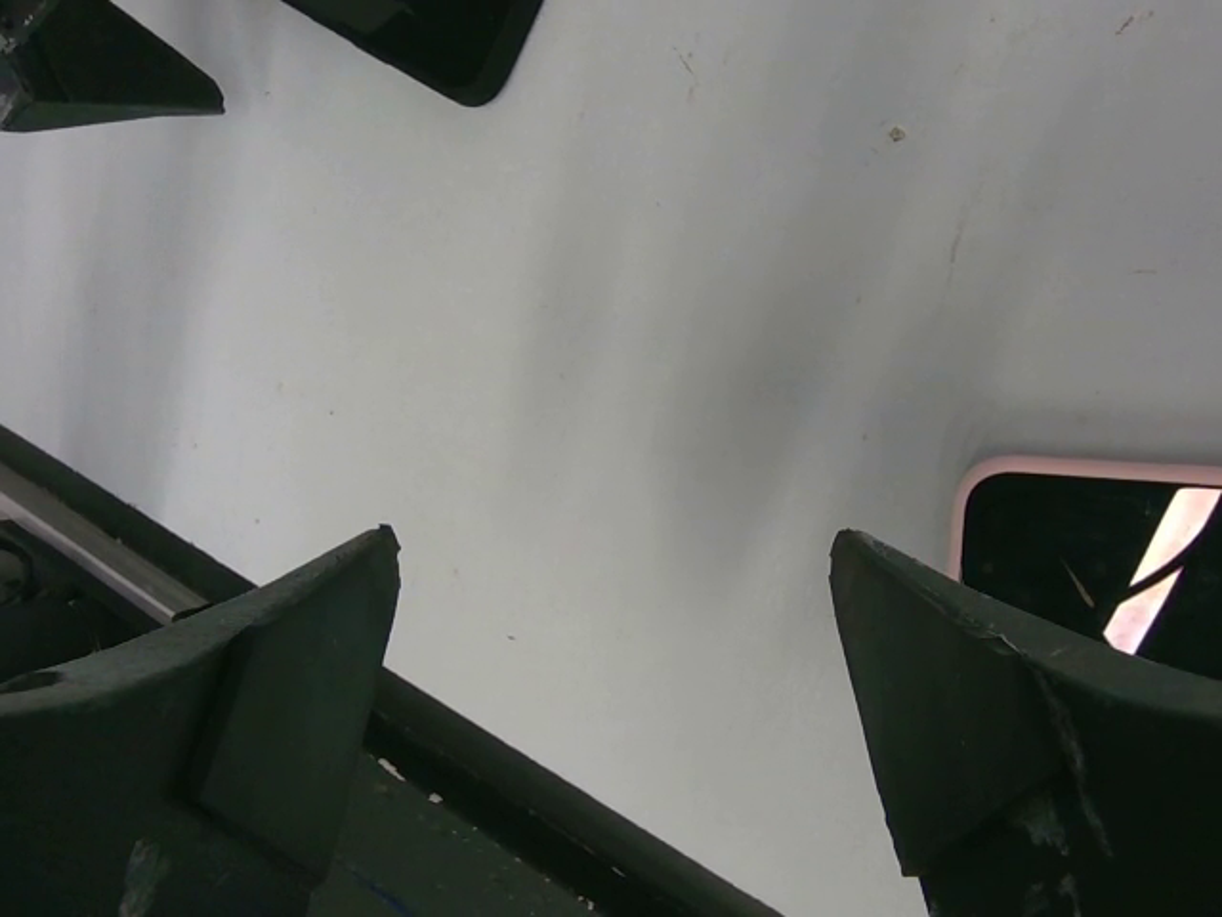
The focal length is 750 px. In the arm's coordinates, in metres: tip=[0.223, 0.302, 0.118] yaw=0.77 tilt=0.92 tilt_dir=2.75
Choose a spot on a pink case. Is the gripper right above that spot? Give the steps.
Pink case: at (1070, 467)
Where the gripper would land: (767, 493)
Offset right in the image: about 0.084 m
Offset up in the image: about 0.012 m
Image right, in the arm's axes = (cos(yaw), sin(yaw)) = (cos(0.77), sin(0.77)) = (0.718, 0.696)
Image up, in the arm's axes = (-sin(yaw), cos(yaw)) = (-0.696, 0.718)
Move = offset right * image right + offset up * image up = 0.084 * (0.718, 0.696) + 0.012 * (-0.696, 0.718) = (0.052, 0.067) m
Target = tip + move = (0.223, 0.302) + (0.052, 0.067) = (0.275, 0.369) m
Length of the move = sqrt(0.052^2 + 0.067^2) = 0.085 m
Lined up (within 0.02 m)? 0.085 >= 0.02, so no
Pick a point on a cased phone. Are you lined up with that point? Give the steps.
Cased phone: at (1051, 545)
Where the gripper would land: (767, 493)
Offset right in the image: about 0.080 m
Offset up in the image: about -0.009 m
Image right, in the arm's axes = (cos(yaw), sin(yaw)) = (cos(0.77), sin(0.77)) = (0.718, 0.696)
Image up, in the arm's axes = (-sin(yaw), cos(yaw)) = (-0.696, 0.718)
Move = offset right * image right + offset up * image up = 0.080 * (0.718, 0.696) + (-0.009) * (-0.696, 0.718) = (0.064, 0.049) m
Target = tip + move = (0.223, 0.302) + (0.064, 0.049) = (0.287, 0.351) m
Length of the move = sqrt(0.064^2 + 0.049^2) = 0.081 m
Lined up (within 0.02 m)? 0.081 >= 0.02, so no
